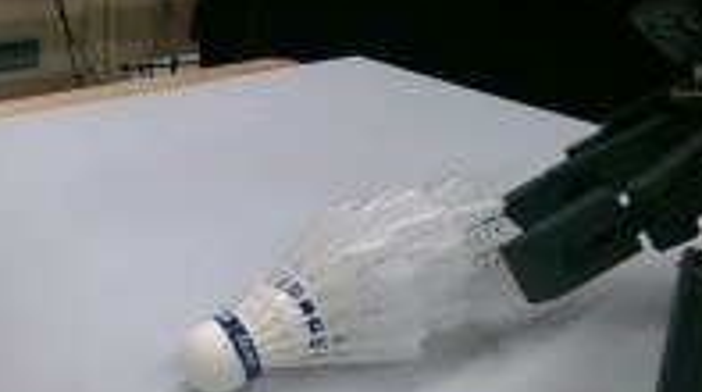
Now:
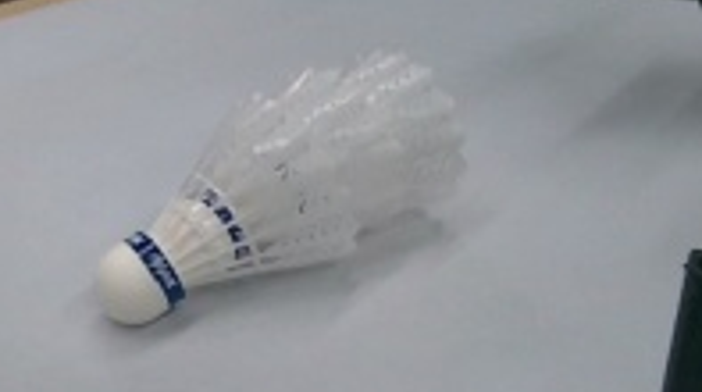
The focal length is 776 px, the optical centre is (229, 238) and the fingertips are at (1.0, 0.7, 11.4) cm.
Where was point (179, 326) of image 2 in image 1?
out of view
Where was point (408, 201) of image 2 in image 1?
[469, 316]
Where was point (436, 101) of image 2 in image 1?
[505, 229]
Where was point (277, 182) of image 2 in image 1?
[359, 284]
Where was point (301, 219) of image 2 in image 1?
[375, 320]
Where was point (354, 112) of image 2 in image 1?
[432, 229]
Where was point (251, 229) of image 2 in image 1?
[329, 323]
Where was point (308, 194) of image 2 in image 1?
[385, 298]
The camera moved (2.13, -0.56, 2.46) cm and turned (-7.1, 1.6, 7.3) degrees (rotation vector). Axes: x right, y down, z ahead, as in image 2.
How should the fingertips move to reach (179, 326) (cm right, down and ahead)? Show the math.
In image 1: out of view, so can't triangulate
Depth by eye ≈ 24.8 cm
Right of the camera = (x − centre x) × depth / focal length = (179 − 229) × 24.8 / 776 = -1.6 cm
Down from the camera = (y − centre y) × depth / focal length = (326 − 238) × 24.8 / 776 = 2.8 cm
Offset = (right, down, depth) − fingertips = (-1.6, 2.8, 24.8) − (1.0, 0.7, 11.4) = (-2.6, 2.1, 13.4) cm
Between the fingers? no
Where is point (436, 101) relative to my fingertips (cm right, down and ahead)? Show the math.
In image 1: (505, 229)
Lens distortion: small
Without the rotation = (505, 229) rotated by (7.1, -1.6, -7.3) degrees = (474, 99)
Shift in x = 474 − 436 = 38 px
Pixels from centre = 474 − 229 = 245 px
Depth = (focal length × move right − pixels from centre × move ahead) / shift = (776 × 2.13 − 245 × 2.46) / 38 = (1652.88 − 602.7) / 38 = 1050.18 / 38 = 27.6 cm
Right of the camera = (x − centre x) × depth / focal length = (436 − 229) × 27.6 / 776 = 7.4 cm
Down from the camera = (y − centre y) × depth / focal length = (101 − 238) × 27.6 / 776 = -4.9 cm
Offset = (right, down, depth) − fingertips = (7.4, -4.9, 27.6) − (1.0, 0.7, 11.4) = (6.4, -5.6, 16.2) cm
Between the fingers? no
